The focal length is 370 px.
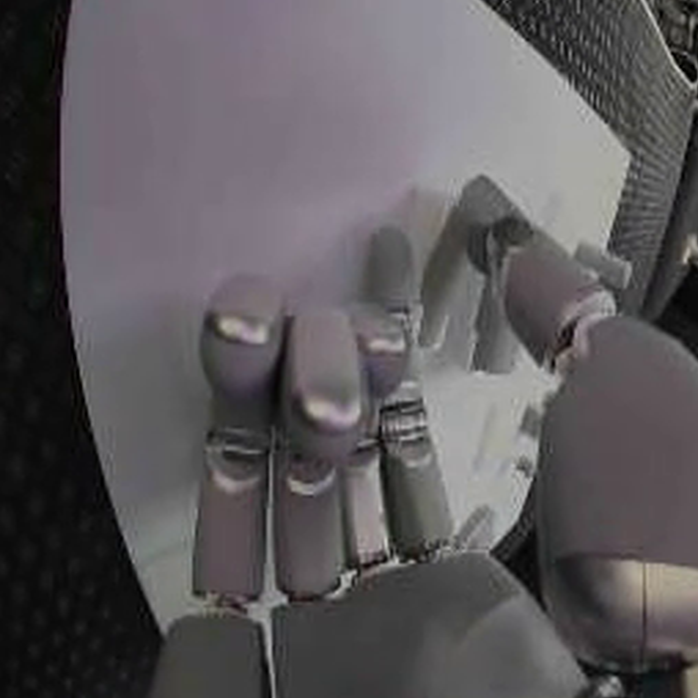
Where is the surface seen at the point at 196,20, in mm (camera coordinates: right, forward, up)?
(-41, 75, 62)

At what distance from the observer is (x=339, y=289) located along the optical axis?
0.430ft

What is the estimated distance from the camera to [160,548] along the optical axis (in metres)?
0.121

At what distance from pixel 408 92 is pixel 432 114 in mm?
14

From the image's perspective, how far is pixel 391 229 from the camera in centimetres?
13.3

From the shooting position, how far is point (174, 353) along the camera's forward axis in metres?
0.104

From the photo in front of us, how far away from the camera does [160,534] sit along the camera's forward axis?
0.119 m

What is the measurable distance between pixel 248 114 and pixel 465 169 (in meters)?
0.093

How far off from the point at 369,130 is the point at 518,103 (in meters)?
0.087

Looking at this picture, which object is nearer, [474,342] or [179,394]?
[179,394]

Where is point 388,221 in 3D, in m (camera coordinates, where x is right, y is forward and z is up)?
(0.014, 0.132, 0.038)

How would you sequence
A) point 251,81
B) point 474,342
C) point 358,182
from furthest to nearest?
point 474,342
point 358,182
point 251,81

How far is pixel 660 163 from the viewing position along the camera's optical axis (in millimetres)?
338

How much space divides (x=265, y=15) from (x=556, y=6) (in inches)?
6.17

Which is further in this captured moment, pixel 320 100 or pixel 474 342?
pixel 474 342

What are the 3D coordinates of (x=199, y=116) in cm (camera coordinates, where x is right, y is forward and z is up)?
(-4.0, 8.5, 4.5)

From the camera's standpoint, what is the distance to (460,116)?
13.2 centimetres

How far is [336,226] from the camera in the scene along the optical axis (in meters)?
0.121

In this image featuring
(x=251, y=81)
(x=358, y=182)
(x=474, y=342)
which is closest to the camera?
(x=251, y=81)

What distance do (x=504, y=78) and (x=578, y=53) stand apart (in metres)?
0.084

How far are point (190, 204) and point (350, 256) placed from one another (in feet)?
0.183

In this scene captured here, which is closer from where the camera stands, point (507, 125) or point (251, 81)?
point (251, 81)

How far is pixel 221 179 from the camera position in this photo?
0.095 metres
